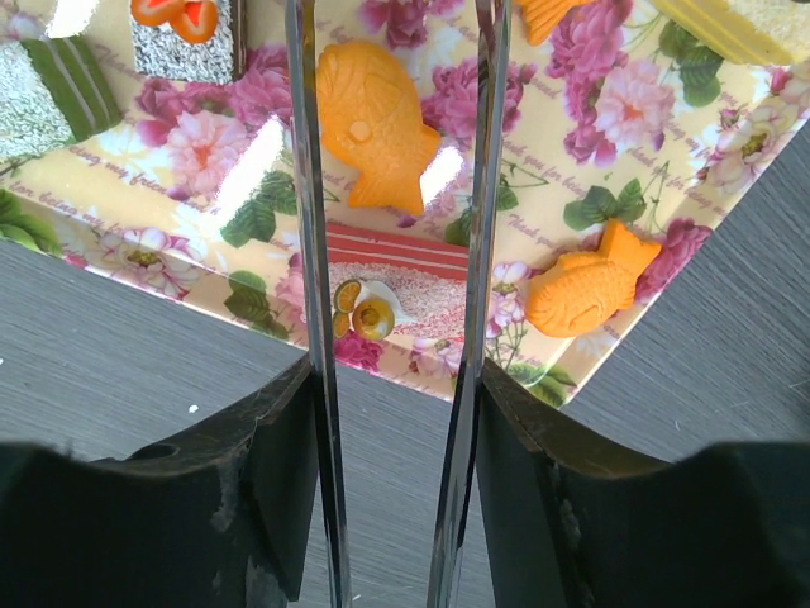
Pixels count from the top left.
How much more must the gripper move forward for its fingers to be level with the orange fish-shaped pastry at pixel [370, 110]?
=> Approx. 6.7 centimeters.
